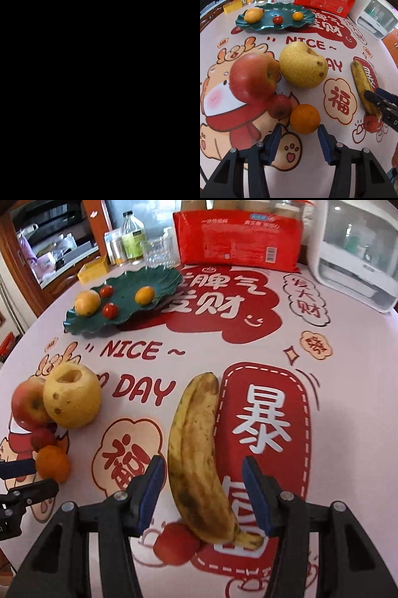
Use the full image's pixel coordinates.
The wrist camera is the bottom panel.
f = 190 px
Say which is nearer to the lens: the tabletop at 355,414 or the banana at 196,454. Pretty sure it's the banana.
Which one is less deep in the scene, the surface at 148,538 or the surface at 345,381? Should be the surface at 148,538.
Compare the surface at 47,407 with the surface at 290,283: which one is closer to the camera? The surface at 47,407 is closer.
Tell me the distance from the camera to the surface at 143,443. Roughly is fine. Estimated at 16 centimeters.
